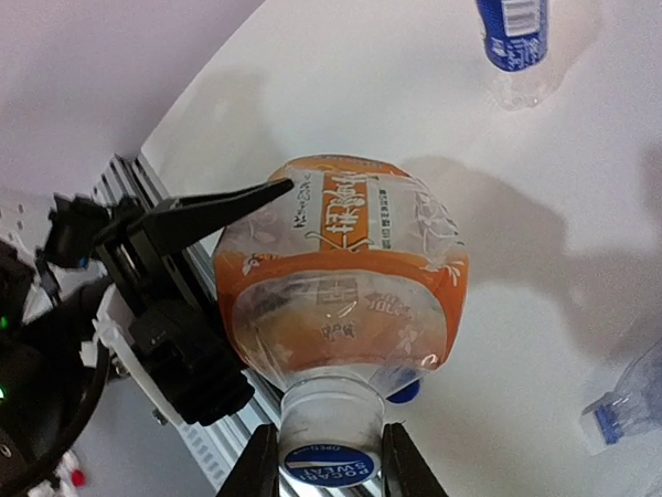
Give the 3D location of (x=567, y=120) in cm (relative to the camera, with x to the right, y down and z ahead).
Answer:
(21.3, -11.4, 28.0)

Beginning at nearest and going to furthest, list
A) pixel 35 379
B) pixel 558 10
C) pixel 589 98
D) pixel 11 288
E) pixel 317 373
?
pixel 317 373, pixel 35 379, pixel 11 288, pixel 589 98, pixel 558 10

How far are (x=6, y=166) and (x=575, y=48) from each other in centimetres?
79.9

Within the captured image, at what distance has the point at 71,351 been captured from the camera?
0.161 metres

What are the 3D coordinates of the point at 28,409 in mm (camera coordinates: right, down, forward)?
(-130, 69, 115)

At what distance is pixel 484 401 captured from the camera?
261 millimetres

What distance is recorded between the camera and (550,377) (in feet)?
0.799

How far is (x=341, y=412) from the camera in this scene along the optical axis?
8.8 centimetres

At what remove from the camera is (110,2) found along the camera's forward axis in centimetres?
40.9

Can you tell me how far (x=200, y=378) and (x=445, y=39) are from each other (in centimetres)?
40.1

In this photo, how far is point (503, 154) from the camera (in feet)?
0.987

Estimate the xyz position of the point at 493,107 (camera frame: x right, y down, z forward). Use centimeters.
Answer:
(15.3, -13.2, 31.4)

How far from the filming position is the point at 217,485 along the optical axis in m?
0.342

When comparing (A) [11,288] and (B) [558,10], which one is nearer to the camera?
(A) [11,288]

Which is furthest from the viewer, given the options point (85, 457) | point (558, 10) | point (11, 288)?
point (85, 457)

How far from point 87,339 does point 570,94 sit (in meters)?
0.416

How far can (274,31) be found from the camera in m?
0.479

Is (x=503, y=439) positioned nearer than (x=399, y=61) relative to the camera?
Yes

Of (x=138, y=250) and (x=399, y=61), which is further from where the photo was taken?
(x=399, y=61)

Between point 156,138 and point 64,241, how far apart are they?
25.2 centimetres

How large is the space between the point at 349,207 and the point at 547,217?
0.681 feet

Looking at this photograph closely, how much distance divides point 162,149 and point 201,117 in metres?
0.083

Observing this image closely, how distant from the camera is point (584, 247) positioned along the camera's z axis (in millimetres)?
254
